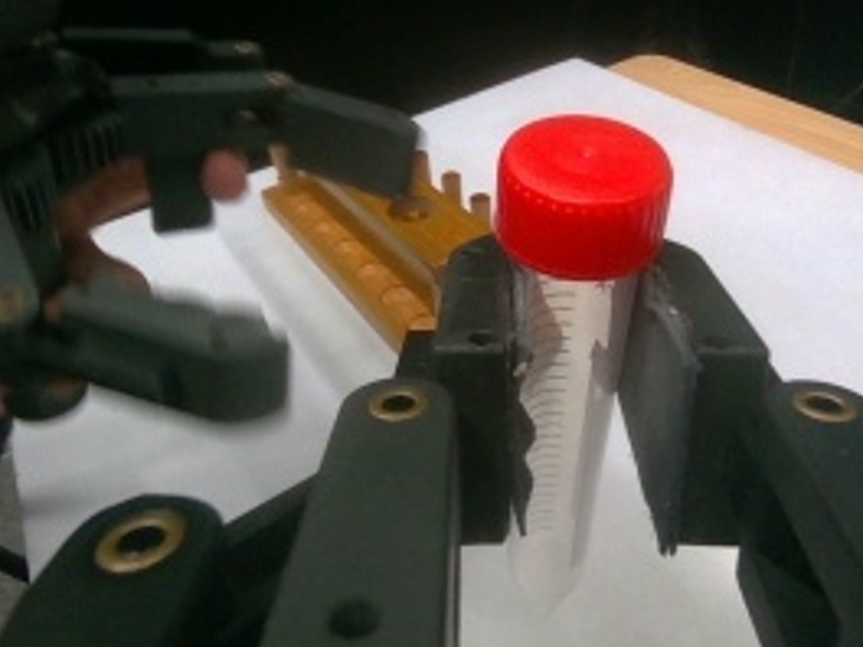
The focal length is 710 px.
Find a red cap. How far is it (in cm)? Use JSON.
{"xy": [583, 184], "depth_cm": 7.2}
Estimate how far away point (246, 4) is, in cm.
105.4
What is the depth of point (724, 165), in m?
0.491
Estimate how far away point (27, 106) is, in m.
0.166
